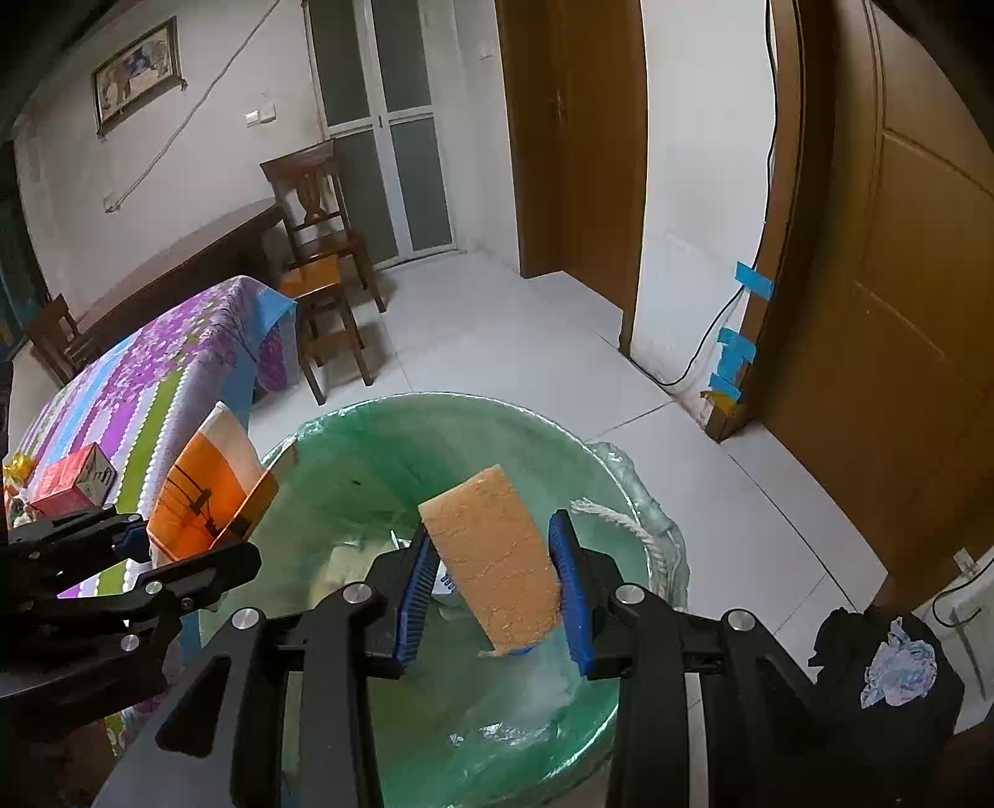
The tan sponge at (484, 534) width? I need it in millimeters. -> ~26 millimeters.
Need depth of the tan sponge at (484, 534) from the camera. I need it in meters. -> ~0.096 meters.
